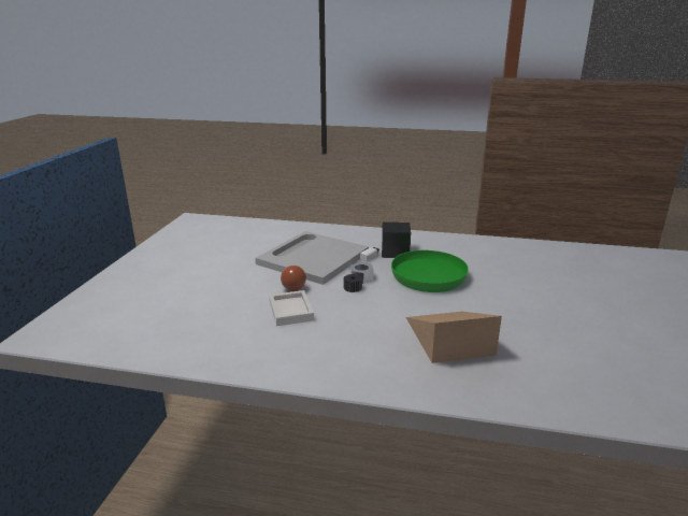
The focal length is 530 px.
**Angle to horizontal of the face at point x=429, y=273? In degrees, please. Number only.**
0

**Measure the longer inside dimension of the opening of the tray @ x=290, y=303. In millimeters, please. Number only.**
62

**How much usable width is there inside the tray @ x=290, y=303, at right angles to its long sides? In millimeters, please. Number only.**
46

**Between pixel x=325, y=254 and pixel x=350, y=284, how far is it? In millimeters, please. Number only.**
131

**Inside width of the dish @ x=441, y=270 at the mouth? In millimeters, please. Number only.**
131

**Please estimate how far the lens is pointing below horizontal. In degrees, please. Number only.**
25

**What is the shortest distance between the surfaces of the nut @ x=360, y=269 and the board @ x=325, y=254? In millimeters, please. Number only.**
21

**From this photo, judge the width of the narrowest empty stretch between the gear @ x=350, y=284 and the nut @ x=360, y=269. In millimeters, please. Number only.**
6

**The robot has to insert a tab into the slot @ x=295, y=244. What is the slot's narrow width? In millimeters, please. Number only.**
31

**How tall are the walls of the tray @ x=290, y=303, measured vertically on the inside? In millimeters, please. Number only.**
8

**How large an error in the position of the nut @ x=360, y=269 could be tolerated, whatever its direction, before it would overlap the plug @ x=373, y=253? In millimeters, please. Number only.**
45

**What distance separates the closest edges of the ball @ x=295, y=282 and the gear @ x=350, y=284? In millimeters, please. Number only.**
62

